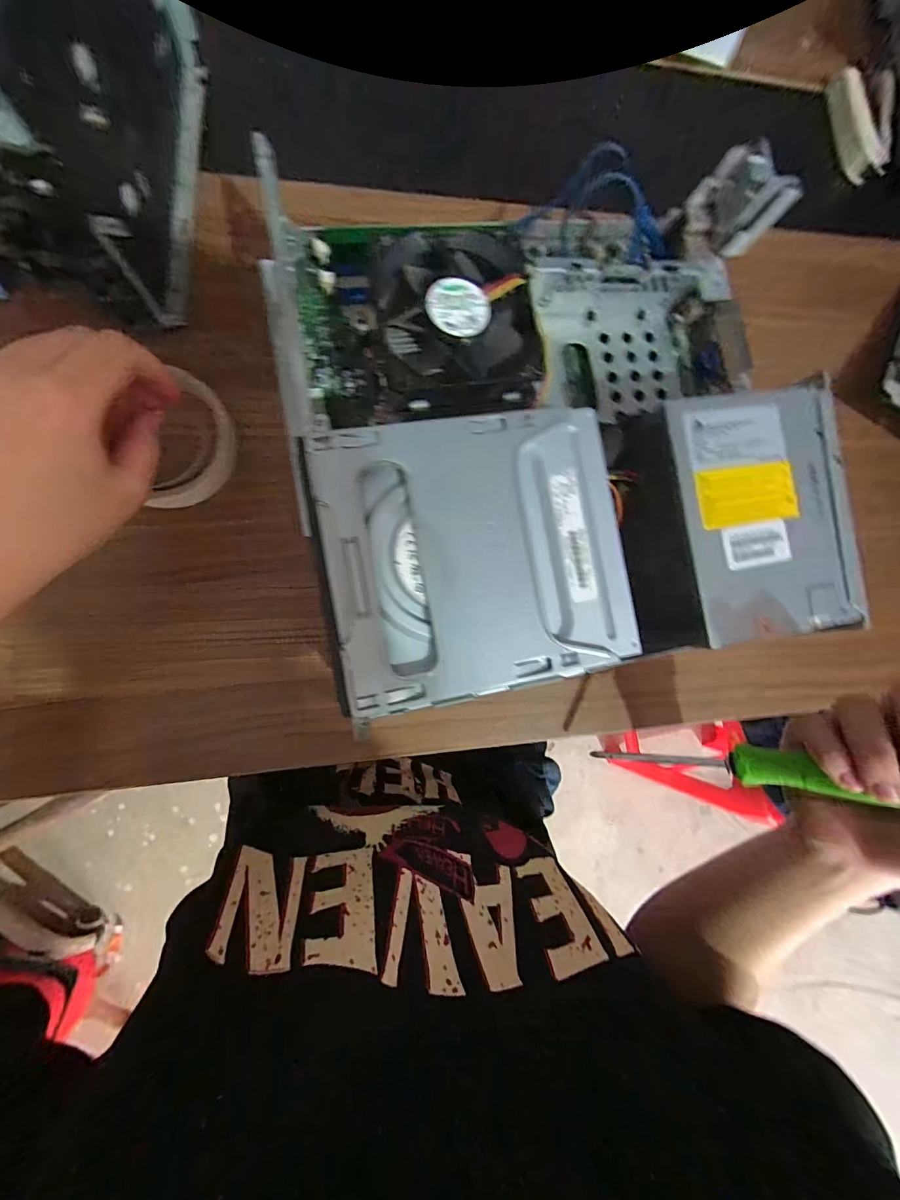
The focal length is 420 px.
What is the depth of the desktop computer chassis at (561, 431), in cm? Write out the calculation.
Endpoints: (260, 132), (361, 725)
Physical size: about 40.6 cm
Size in pixels = sqrt((361 - 260)^2 + (725 - 132)^2) = 602 px
Distance = focal length * physical size / size in pixels = 420 * 40.6 / 602 = 28.3 cm
